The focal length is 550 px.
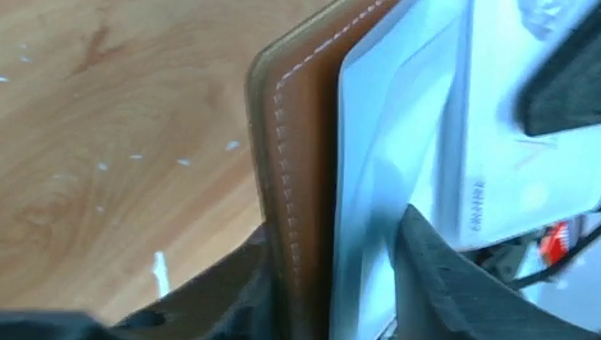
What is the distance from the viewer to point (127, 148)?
225 millimetres

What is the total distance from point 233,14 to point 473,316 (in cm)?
21.6

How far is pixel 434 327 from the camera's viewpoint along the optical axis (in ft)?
0.247

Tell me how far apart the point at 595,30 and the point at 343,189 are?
8.7cm

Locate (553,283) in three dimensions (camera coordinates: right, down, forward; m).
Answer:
(0.223, 0.100, 0.472)

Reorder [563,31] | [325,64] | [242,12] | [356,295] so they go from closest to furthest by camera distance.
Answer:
[325,64] → [356,295] → [563,31] → [242,12]

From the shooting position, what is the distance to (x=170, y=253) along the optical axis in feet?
0.770

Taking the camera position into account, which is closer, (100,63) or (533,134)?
(533,134)

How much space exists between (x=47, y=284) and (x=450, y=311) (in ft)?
0.548

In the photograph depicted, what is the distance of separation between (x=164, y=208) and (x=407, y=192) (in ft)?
0.435

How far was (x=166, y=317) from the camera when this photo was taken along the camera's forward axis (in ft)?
0.251

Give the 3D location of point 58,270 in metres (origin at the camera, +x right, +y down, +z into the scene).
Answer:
(-0.085, 0.035, 0.205)

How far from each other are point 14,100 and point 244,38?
0.348 feet

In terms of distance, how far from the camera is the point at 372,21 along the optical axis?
0.102 metres

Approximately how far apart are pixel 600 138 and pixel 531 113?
0.117 feet

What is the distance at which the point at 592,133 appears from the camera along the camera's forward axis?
0.520 feet

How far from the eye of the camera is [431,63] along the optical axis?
12.3 centimetres

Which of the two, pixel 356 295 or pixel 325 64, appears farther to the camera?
pixel 356 295

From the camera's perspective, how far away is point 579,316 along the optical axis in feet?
1.687

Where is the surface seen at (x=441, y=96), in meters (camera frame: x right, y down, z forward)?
(0.035, -0.018, 0.133)

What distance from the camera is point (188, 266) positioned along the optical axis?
240 millimetres

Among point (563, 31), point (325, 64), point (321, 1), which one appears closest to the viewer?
point (325, 64)

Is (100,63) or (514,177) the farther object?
(100,63)
